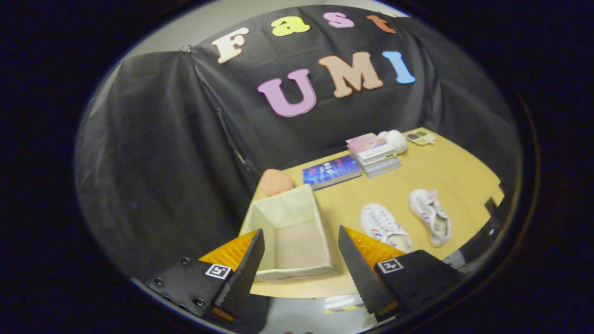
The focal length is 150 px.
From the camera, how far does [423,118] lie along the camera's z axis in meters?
0.757

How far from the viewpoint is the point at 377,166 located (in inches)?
22.82

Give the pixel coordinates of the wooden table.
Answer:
(445,171)

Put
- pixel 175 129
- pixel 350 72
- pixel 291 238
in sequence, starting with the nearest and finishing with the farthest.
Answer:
1. pixel 291 238
2. pixel 175 129
3. pixel 350 72

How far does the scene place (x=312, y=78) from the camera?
0.721m

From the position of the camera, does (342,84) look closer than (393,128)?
Yes

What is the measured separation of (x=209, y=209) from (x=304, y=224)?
0.565 metres

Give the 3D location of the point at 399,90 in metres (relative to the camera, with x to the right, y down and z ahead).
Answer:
(0.663, -0.626, 0.699)

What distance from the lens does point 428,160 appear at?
51.2 centimetres

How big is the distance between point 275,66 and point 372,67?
60.0 cm

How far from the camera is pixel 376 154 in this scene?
558 mm

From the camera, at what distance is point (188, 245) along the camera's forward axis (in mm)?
551

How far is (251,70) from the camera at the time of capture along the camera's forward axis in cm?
68.5

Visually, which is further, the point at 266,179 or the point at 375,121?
the point at 375,121

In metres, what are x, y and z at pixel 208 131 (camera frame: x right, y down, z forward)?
(-0.551, -0.285, 0.766)

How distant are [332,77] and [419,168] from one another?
72.7 cm

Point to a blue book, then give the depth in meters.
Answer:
(331,171), 0.660 meters

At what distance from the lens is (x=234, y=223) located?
839 millimetres

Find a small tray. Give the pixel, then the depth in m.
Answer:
[420, 137], 0.665 m

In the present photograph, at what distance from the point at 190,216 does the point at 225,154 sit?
47.9cm

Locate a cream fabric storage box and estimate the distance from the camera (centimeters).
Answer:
(292,232), 47.7 centimeters
